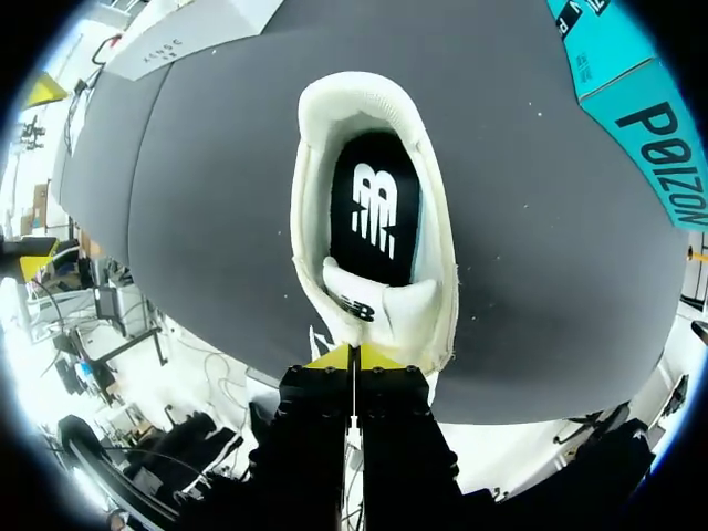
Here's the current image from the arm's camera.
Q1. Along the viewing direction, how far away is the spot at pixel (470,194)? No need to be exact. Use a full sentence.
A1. From the viewpoint of this photo, the spot at pixel (470,194) is 17 centimetres away.

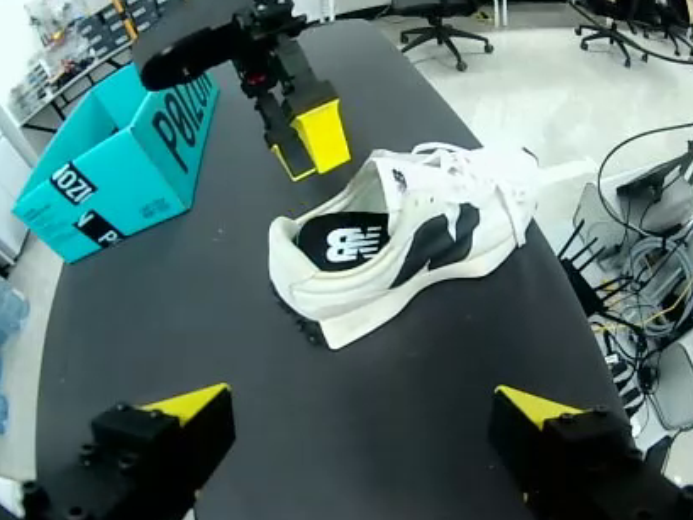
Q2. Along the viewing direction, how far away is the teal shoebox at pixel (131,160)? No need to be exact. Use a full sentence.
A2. From the viewpoint of this photo, the teal shoebox at pixel (131,160) is 38 centimetres away.

